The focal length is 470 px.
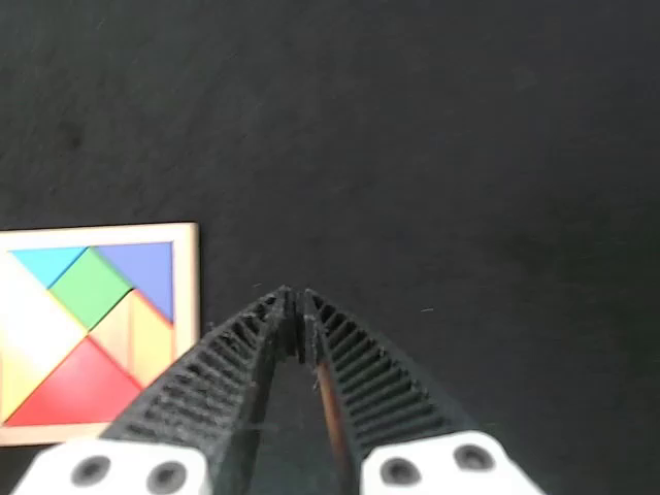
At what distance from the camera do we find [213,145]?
0.283 m

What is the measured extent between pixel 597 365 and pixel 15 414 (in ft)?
1.114

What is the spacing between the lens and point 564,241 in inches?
10.92

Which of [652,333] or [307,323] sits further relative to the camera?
[652,333]

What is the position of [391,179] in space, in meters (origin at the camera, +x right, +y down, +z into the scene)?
(0.040, -0.036, 0.281)

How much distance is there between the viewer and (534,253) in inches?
10.91

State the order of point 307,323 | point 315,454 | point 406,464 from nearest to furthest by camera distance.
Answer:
1. point 406,464
2. point 307,323
3. point 315,454

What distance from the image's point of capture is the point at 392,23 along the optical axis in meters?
0.287

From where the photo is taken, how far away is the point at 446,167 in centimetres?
28.1

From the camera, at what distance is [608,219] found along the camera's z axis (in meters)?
0.278

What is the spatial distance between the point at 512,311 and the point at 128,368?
0.743 ft

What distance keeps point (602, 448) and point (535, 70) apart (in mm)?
225

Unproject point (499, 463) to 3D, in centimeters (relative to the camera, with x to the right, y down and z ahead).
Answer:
(2.8, 3.6, 7.6)

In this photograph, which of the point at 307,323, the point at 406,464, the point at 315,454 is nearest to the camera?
the point at 406,464

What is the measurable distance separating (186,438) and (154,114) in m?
0.244

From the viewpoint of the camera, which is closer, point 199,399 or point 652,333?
point 199,399

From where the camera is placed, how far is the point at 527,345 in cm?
27.4

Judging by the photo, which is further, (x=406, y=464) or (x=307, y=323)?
(x=307, y=323)

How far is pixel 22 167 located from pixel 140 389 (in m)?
0.151

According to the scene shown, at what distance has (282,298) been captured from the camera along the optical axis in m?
0.127

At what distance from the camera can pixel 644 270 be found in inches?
10.86

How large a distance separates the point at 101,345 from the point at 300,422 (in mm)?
125

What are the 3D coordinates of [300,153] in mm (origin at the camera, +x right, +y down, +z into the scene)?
(-14, -52, 282)
